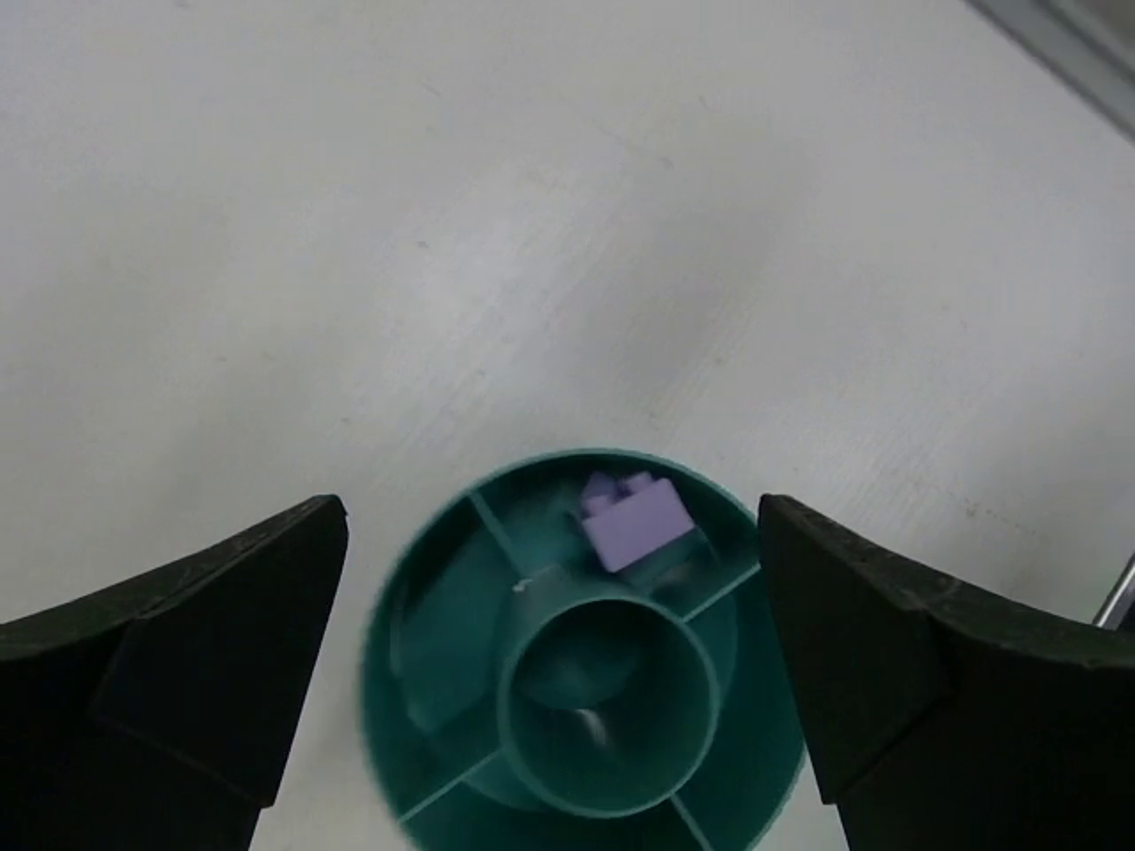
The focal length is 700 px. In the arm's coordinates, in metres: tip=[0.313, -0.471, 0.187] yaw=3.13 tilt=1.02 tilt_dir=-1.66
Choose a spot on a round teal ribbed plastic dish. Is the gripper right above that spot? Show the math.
Round teal ribbed plastic dish: at (561, 704)
Where the gripper would land: (519, 518)
Offset right in the image ~ 0.018 m
Offset up in the image ~ -0.077 m
Image right, in the arm's axes = (cos(yaw), sin(yaw)) = (cos(3.13), sin(3.13)) = (-1.000, 0.012)
Image up, in the arm's axes = (-sin(yaw), cos(yaw)) = (-0.012, -1.000)
Move = offset right * image right + offset up * image up = 0.018 * (-1.000, 0.012) + (-0.077) * (-0.012, -1.000) = (-0.017, 0.077) m
Target = tip + move = (0.313, -0.471) + (-0.017, 0.077) = (0.296, -0.394) m
Distance to move = sqrt((-0.017)**2 + 0.077**2) = 0.079 m
Lined up (within 0.02 m)? 0.079 >= 0.02, so no
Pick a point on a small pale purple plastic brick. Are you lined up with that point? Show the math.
Small pale purple plastic brick: at (648, 518)
Where the gripper would land: (519, 518)
Offset right in the image ~ 0.040 m
Offset up in the image ~ -0.001 m
Image right, in the arm's axes = (cos(yaw), sin(yaw)) = (cos(3.13), sin(3.13)) = (-1.000, 0.012)
Image up, in the arm's axes = (-sin(yaw), cos(yaw)) = (-0.012, -1.000)
Move = offset right * image right + offset up * image up = 0.040 * (-1.000, 0.012) + (-0.001) * (-0.012, -1.000) = (-0.040, 0.001) m
Target = tip + move = (0.313, -0.471) + (-0.040, 0.001) = (0.273, -0.470) m
Distance to move = sqrt((-0.040)**2 + 0.001**2) = 0.040 m
Lined up (within 0.02 m)? 0.040 >= 0.02, so no
